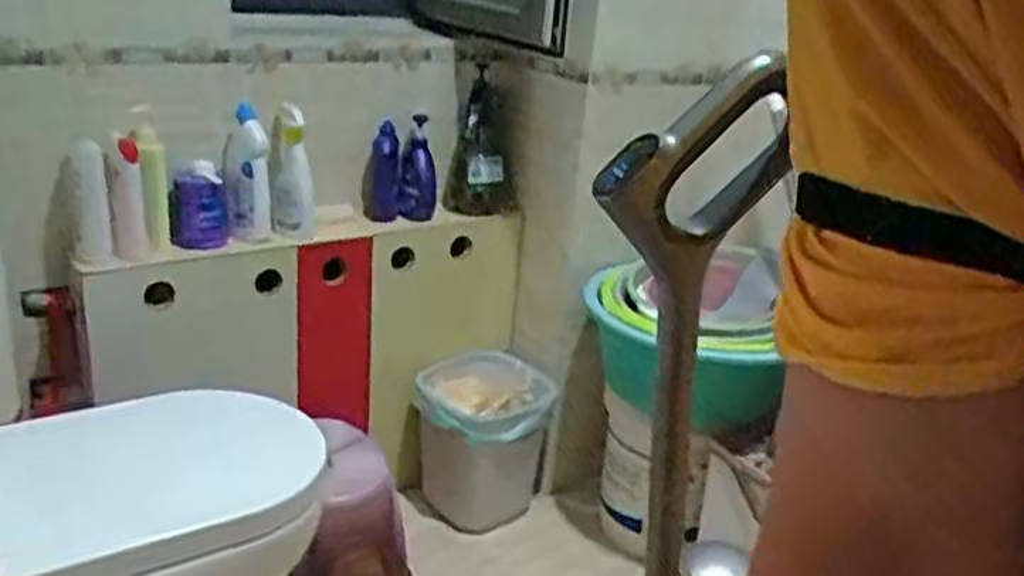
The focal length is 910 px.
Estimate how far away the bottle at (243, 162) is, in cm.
157.2
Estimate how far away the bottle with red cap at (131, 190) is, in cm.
144.5
